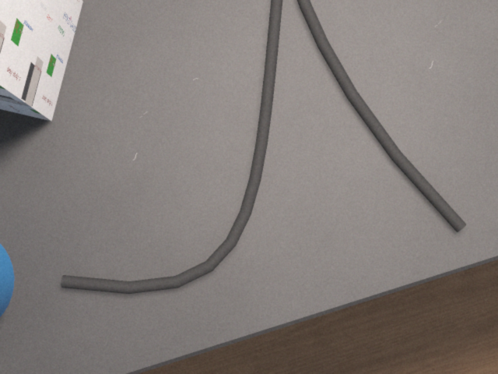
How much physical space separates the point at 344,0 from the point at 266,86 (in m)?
0.061

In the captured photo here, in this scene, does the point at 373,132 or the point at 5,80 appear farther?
the point at 373,132

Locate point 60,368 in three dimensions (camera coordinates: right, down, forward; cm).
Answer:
(-9.1, 8.8, 37.7)

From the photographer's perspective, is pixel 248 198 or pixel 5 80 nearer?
pixel 5 80

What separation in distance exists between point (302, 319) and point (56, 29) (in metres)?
0.181

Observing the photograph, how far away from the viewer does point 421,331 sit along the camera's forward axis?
3.333ft

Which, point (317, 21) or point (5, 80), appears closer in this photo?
point (5, 80)

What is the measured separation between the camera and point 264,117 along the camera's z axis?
1.252ft

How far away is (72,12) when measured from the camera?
0.379m

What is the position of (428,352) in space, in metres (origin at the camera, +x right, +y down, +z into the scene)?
(0.234, 0.216, 1.013)

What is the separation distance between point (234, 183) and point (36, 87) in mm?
104

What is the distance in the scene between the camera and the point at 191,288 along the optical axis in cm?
38.0

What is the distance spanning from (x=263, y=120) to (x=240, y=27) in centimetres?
5.0

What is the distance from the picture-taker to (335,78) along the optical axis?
387 millimetres

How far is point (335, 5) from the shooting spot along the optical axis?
0.393 metres

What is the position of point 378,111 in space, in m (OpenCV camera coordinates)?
(0.065, -0.038, 0.388)

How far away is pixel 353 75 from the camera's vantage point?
39.0cm

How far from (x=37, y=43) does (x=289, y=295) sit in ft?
0.545

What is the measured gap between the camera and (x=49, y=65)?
14.28 inches

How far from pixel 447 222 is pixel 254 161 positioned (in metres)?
0.100

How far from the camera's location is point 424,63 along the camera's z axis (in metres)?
0.390
